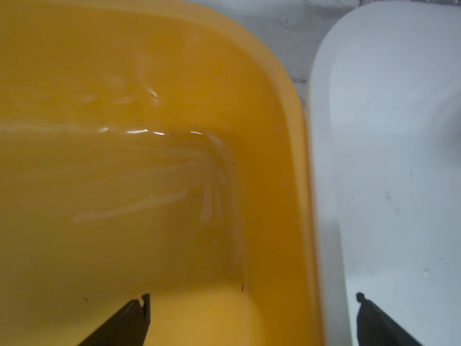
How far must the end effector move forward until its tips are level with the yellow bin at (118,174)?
57 mm.

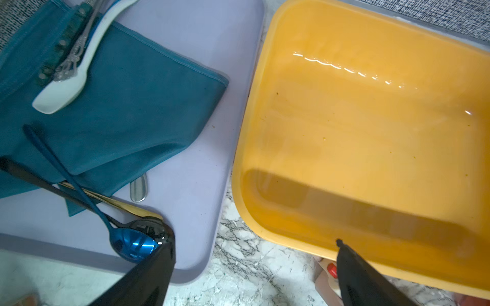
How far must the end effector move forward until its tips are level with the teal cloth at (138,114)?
150 mm.

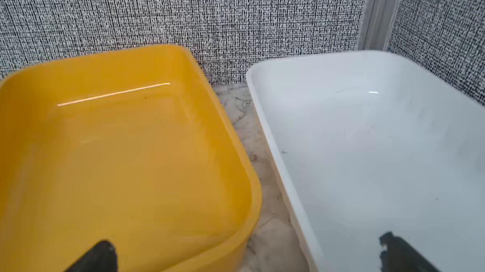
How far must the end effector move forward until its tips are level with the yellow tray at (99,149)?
231 mm.

